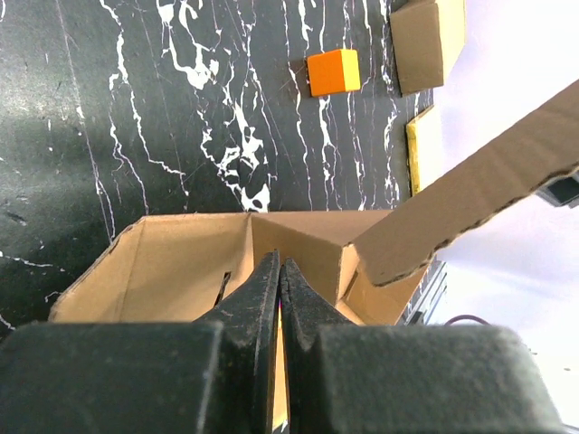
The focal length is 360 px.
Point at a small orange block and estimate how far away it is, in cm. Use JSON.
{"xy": [332, 70], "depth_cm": 25.4}
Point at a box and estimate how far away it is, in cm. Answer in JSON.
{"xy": [429, 27], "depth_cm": 38.7}
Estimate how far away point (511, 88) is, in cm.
57.2
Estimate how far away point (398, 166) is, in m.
0.454
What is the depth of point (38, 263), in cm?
12.4
